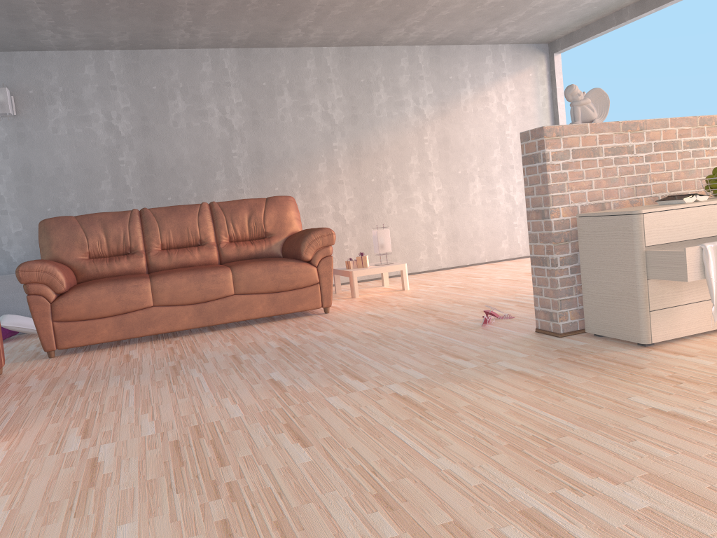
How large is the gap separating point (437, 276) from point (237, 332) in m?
2.70

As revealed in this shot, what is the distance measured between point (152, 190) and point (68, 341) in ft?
7.09

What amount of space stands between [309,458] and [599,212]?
1840 mm

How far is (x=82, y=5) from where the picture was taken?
458 cm

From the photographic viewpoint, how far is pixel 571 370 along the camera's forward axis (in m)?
2.55

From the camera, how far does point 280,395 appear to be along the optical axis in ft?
8.66

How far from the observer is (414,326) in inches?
151

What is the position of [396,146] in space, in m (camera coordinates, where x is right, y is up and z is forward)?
(0.41, 1.32, 6.72)

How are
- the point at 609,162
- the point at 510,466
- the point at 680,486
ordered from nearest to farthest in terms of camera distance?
the point at 680,486 → the point at 510,466 → the point at 609,162

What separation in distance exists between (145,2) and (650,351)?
4196mm

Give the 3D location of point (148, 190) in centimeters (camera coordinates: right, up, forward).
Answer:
(-200, 75, 589)

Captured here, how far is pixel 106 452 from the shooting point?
217 cm

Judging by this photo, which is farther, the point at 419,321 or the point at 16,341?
the point at 16,341

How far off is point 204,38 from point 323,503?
200 inches

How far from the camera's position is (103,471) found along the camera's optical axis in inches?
78.1

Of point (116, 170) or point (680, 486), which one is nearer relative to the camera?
point (680, 486)

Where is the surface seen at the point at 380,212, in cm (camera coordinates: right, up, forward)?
(24, 61, 670)

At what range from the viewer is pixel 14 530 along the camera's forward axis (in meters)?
1.63

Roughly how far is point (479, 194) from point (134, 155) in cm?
371

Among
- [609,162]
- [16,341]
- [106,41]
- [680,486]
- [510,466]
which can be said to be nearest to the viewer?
[680,486]

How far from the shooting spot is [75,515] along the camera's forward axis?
1.68 metres

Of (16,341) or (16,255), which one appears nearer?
(16,341)

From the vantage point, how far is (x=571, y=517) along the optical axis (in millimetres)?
1398
